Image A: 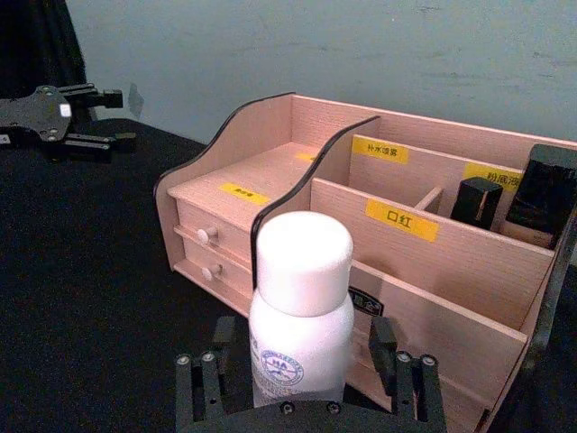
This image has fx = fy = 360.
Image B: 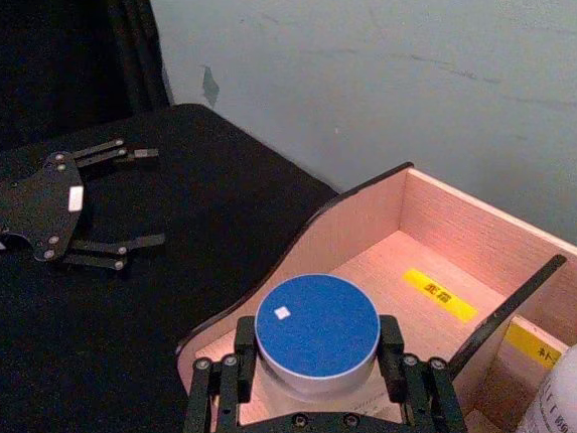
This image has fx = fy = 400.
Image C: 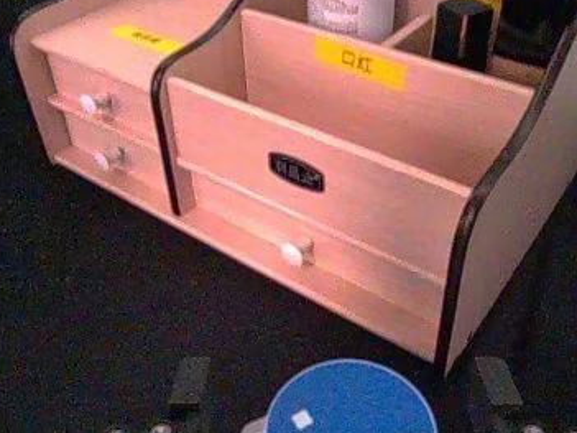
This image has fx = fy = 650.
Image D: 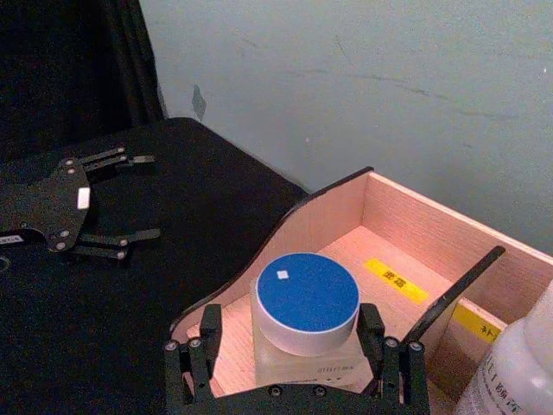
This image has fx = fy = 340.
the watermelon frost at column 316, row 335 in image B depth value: 15 cm
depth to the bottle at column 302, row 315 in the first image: 13 cm
